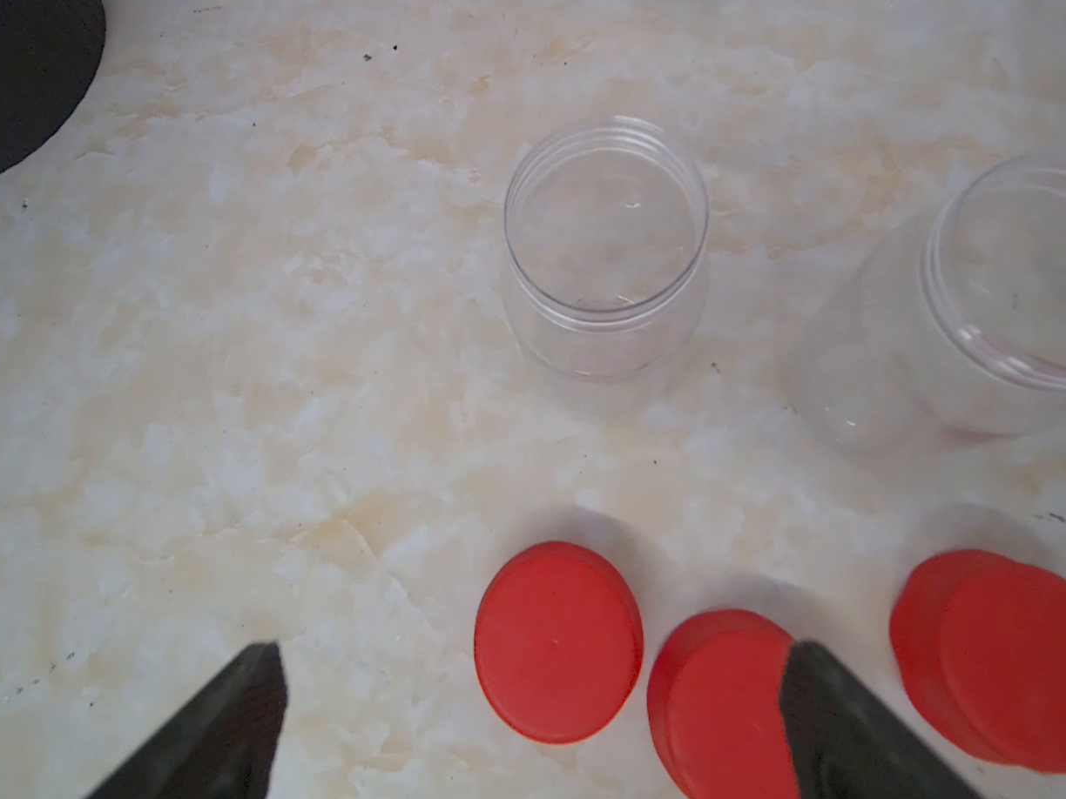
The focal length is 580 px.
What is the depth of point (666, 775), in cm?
24.1
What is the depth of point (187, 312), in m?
0.33
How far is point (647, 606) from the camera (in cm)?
26.0
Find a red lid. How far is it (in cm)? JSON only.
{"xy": [559, 624], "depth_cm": 23.1}
